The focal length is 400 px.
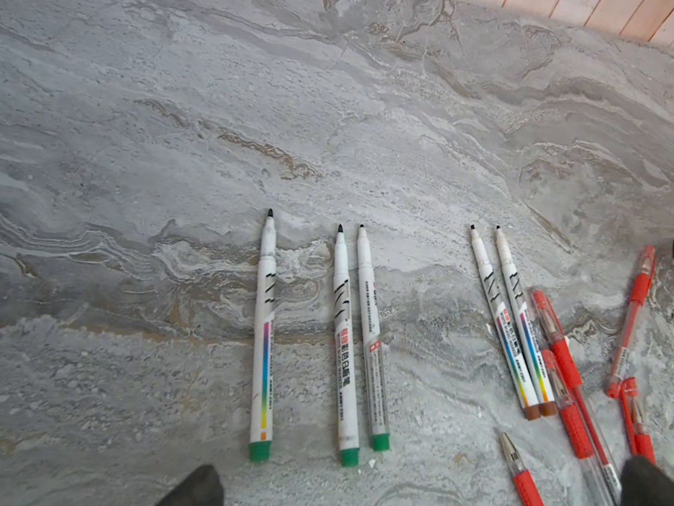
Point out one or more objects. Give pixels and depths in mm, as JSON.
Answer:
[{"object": "white markers", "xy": [371, 340], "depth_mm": 234}]

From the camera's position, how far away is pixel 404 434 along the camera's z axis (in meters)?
0.224

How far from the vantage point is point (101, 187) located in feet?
0.859

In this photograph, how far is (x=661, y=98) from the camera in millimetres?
433

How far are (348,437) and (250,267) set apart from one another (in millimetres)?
106

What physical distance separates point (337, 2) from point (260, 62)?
0.366ft

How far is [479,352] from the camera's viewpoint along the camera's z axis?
9.90 inches

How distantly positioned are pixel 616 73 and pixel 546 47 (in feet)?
0.338

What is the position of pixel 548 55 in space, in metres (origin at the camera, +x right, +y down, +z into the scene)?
(0.240, -0.211, 0.418)

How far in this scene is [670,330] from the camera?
0.929ft

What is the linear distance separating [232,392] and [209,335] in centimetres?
3.1

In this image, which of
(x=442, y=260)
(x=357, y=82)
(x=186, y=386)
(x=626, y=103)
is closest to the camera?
(x=186, y=386)

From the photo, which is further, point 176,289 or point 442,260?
point 442,260

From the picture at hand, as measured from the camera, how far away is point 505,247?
0.926ft

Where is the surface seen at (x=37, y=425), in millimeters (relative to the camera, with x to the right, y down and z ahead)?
(-125, 69, 207)

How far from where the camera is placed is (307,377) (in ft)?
0.755

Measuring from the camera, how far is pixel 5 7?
1.010 ft

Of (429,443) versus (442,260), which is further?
(442,260)
